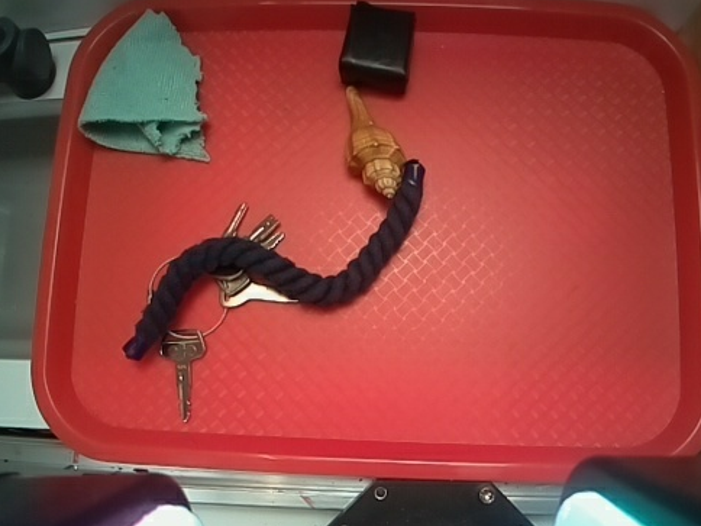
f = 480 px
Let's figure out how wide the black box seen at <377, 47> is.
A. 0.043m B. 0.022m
A. 0.043m
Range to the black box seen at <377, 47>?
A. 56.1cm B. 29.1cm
B. 29.1cm
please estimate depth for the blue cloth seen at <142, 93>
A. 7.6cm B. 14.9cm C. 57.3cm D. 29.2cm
D. 29.2cm
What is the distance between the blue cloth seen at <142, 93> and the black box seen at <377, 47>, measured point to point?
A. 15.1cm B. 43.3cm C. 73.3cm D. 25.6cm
A. 15.1cm
